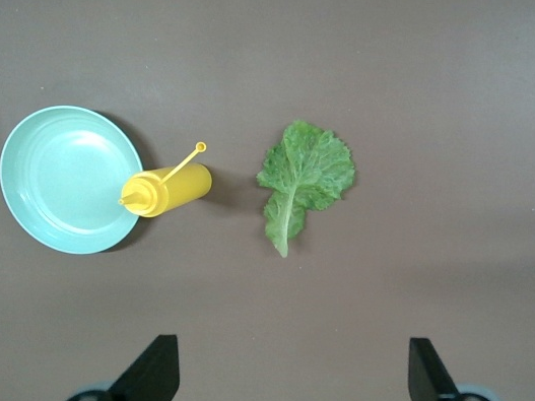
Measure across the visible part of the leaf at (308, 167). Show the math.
Real span ≈ 13.8 cm
Edge pixels: (265, 215), (336, 138)
Span in the image = √((336 − 265)² + (215 − 138)²) = 105 px
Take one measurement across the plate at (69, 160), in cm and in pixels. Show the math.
Real span ≈ 19.8 cm
Edge pixels: (64, 251), (75, 106)
Span in the image = √((75 − 64)² + (251 − 106)²) = 145 px
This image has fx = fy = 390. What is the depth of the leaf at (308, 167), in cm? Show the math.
Distance from the camera = focal length × real span / span in the image = 390 × 13.8 / 105 = 51.3 cm
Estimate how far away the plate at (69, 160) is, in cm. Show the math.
Distance from the camera = focal length × real span / span in the image = 390 × 19.8 / 145 = 53.3 cm
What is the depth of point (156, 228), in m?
0.551
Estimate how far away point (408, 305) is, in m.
0.552
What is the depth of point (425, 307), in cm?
55.1
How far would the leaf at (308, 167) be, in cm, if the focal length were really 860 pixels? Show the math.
Distance from the camera = focal length × real span / span in the image = 860 × 13.8 / 105 = 113.0 cm
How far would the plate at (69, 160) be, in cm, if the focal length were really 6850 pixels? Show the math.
Distance from the camera = focal length × real span / span in the image = 6850 × 19.8 / 145 = 935.4 cm
